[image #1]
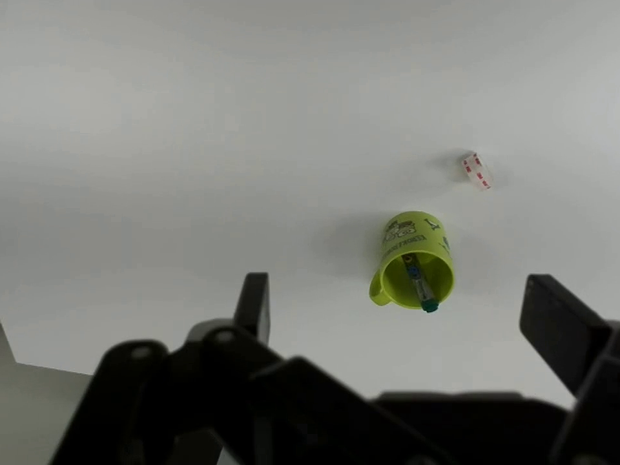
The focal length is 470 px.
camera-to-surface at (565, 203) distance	22.8 inches
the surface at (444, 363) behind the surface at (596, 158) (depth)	7.9 inches
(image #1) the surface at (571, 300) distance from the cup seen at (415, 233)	16.8 inches
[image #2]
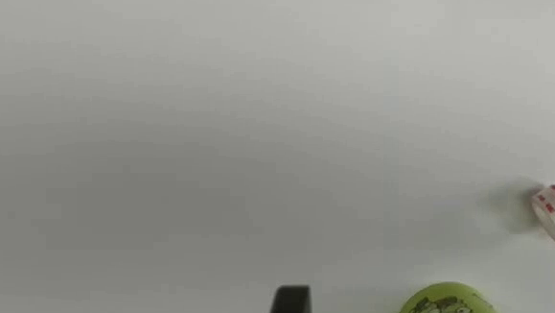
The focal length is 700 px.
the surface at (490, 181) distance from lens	20.1 inches
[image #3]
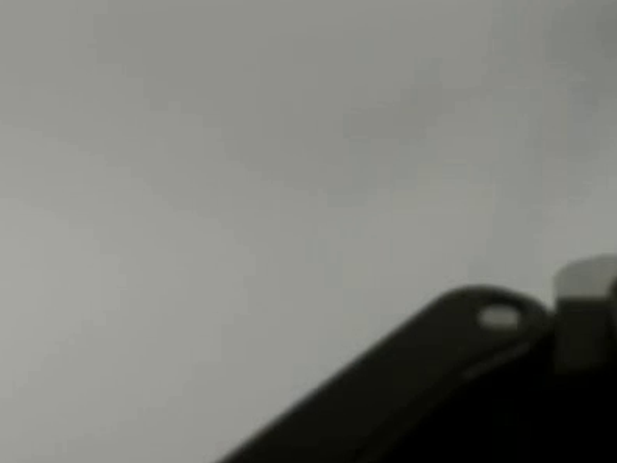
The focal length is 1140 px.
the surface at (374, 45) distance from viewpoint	14.7 inches
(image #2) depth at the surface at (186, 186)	19.4 inches
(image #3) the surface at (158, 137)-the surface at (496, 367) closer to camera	the surface at (496, 367)
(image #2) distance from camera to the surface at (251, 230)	19.9 inches
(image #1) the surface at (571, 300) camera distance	5.3 inches
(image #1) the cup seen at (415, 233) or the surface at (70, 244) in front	the cup seen at (415, 233)
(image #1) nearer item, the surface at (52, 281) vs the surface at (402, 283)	the surface at (402, 283)
